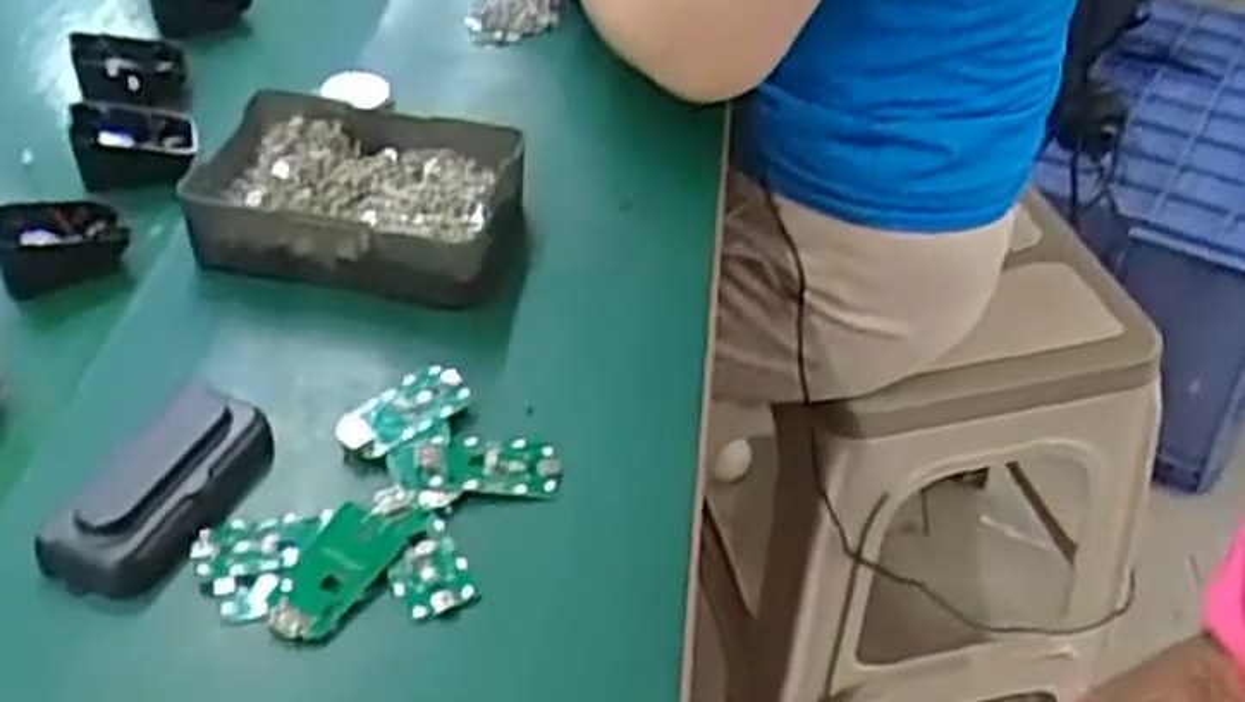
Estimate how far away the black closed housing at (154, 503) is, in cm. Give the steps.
Edge pixels: (68, 587), (255, 406)
Physical span ≈ 11.1 cm
Span in pixels = √((255 − 68)² + (587 − 406)²) = 260 px
Focal length ≈ 1260 px
Depth = focal length × physical span ÷ span in pixels = 1260 × 11.1 ÷ 260 = 53.8 cm
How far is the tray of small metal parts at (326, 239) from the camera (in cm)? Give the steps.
Edge pixels: (185, 174), (513, 226)
Physical span ≈ 18.0 cm
Span in pixels = √((513 − 185)² + (226 − 174)²) = 332 px
Depth = focal length × physical span ÷ span in pixels = 1260 × 18.0 ÷ 332 = 68.3 cm
